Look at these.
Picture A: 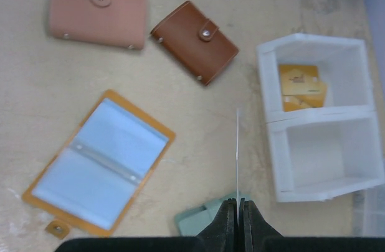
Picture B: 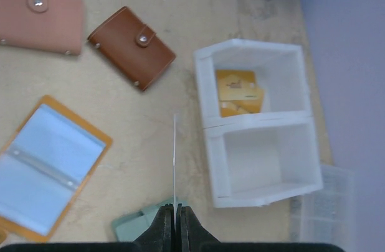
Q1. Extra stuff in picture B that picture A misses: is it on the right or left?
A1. right

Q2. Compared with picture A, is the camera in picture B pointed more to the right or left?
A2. right

